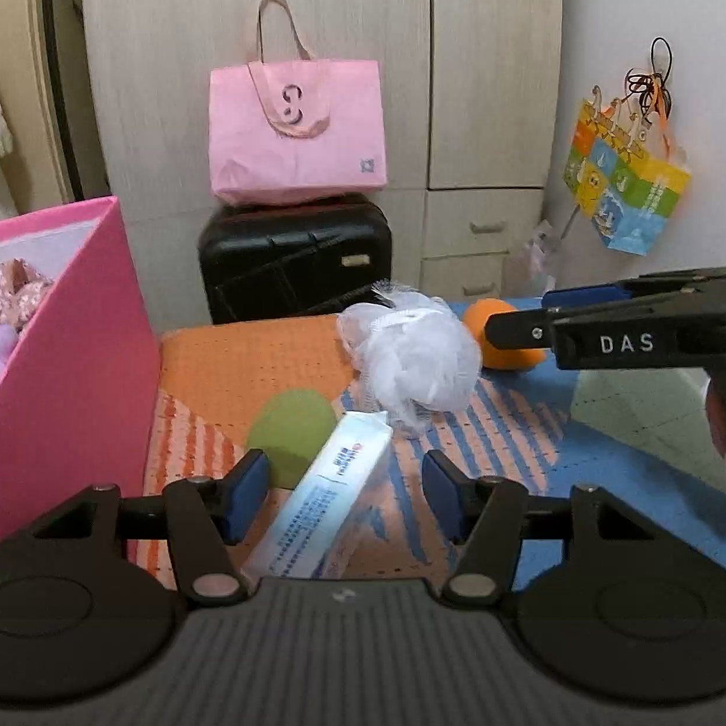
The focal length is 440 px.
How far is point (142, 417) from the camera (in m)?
0.208
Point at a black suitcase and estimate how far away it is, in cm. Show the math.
Location: (314, 258)
Edges: (201, 267), (391, 249)
Size in the image = sqrt((391 - 201)**2 + (267 - 249)**2) = 191 px
True size ~ 34.6 cm
Distance = focal length * true size / size in the image = 440 * 34.6 / 191 = 79.7 cm
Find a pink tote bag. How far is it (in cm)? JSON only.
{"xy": [295, 131], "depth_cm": 70.6}
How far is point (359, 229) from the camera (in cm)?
75.8
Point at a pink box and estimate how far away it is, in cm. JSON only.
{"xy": [67, 419], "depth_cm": 12.4}
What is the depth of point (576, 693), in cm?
3.4
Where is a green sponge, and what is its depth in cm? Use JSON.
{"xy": [295, 421], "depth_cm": 18.0}
